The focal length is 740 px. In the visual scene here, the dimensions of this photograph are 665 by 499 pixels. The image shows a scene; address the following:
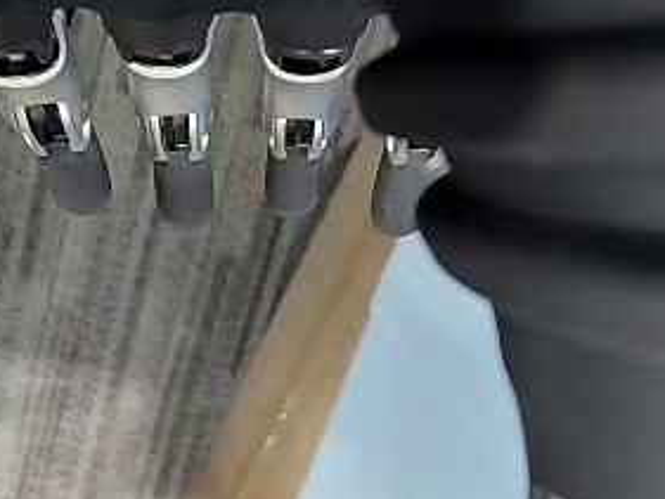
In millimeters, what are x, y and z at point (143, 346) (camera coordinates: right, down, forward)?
(-157, 80, 598)

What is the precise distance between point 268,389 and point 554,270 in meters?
0.57

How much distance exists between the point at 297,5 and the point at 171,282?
498 millimetres

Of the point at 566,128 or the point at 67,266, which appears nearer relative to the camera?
the point at 566,128

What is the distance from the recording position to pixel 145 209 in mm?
571

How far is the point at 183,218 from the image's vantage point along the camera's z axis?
0.19 meters

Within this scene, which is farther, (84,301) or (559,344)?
(84,301)

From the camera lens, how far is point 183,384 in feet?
2.04

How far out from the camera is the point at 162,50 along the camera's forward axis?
138mm

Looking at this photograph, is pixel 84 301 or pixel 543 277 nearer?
pixel 543 277

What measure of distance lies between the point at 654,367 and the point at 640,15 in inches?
0.98

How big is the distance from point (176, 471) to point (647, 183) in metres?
0.64

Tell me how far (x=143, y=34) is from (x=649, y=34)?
3.81 inches

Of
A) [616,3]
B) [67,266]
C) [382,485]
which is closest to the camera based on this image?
[616,3]

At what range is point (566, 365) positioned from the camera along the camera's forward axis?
0.07 m

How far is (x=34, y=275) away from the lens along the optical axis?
1.800ft

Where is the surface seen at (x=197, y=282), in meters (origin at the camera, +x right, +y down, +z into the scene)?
(-0.111, 0.027, 0.603)

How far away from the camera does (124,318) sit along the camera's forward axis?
585mm

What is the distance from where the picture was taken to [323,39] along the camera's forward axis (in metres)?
0.13

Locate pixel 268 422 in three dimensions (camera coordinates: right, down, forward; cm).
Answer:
(-5.2, 14.2, 59.7)

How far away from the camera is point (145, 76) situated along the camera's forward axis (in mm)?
147

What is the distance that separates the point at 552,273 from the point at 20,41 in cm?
9.1

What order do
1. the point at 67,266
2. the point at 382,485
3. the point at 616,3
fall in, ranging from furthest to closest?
the point at 67,266 > the point at 382,485 > the point at 616,3
